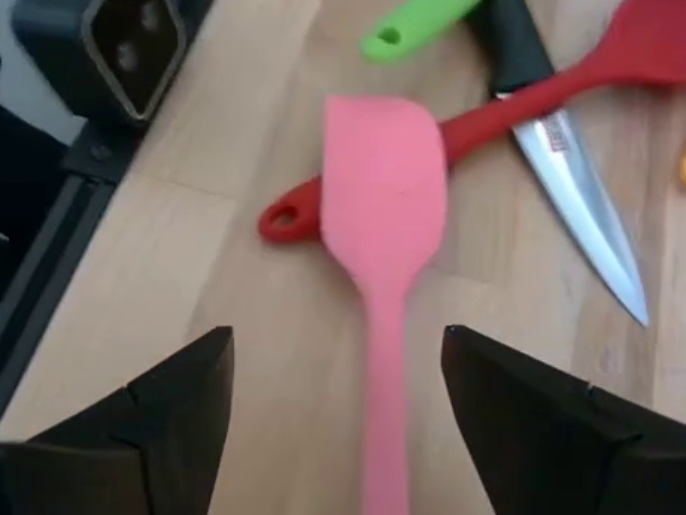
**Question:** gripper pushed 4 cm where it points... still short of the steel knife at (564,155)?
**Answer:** Yes.

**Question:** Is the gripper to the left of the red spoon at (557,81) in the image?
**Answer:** Yes.

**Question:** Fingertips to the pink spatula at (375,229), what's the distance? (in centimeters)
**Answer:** Approx. 4.7 cm.

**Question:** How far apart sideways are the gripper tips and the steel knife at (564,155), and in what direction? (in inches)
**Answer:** 3.3 in to the right.

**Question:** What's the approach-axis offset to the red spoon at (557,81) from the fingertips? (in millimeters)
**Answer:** Approx. 80 mm.

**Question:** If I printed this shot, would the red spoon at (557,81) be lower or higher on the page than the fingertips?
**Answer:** Higher.

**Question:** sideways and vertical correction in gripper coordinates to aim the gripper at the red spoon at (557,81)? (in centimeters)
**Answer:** 8.2 cm to the right, 5.6 cm up.

